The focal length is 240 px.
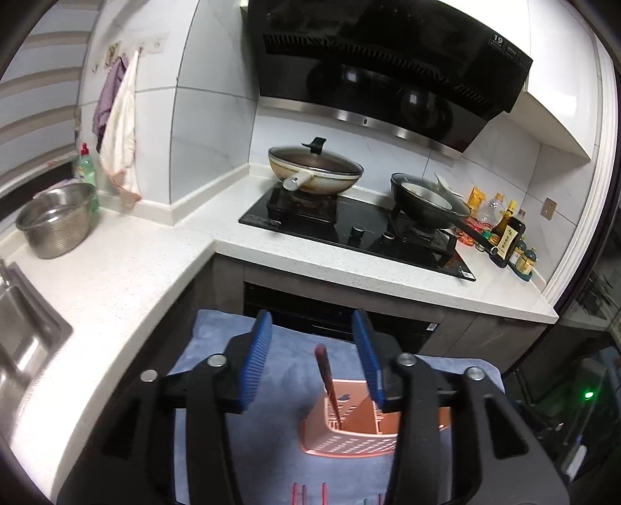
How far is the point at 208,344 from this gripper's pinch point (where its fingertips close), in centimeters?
32.3

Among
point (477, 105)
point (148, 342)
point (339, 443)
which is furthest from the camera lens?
point (477, 105)

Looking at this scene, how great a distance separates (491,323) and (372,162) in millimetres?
800

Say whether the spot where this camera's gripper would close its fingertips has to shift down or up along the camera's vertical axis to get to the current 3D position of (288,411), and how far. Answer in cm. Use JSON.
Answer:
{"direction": "down", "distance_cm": 20.7}

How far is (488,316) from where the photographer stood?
59.5 centimetres

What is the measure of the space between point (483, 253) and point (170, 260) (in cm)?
116.9

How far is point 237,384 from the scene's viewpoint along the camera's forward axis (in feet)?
0.224

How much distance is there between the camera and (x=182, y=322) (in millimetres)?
472

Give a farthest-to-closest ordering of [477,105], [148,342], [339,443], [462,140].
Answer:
[462,140] > [477,105] > [148,342] > [339,443]

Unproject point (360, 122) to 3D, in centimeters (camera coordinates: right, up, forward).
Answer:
(19.5, 51.2, 83.5)

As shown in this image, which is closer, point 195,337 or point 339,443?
point 339,443

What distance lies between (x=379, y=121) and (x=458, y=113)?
0.321 m

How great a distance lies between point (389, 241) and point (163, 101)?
71.3cm

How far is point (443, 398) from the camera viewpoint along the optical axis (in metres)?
0.062

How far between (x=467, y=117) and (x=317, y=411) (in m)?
0.994

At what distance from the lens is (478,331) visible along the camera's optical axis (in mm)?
632

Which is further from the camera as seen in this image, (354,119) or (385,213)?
(385,213)

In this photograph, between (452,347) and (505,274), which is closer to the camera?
(452,347)

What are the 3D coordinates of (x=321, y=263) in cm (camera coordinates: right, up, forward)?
(2.4, -2.6, 55.9)

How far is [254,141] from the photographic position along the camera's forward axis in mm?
977

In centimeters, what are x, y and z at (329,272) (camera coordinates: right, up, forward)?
(4.3, -4.8, 55.9)

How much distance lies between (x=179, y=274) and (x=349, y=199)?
762 mm

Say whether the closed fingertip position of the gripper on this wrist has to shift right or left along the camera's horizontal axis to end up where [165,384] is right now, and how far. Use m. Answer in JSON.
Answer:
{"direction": "left", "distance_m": 0.053}

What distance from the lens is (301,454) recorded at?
246mm

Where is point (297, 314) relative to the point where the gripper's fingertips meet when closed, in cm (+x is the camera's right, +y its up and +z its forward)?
(-3.8, -14.3, 53.6)

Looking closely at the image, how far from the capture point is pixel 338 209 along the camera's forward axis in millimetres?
865

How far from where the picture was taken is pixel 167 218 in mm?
536
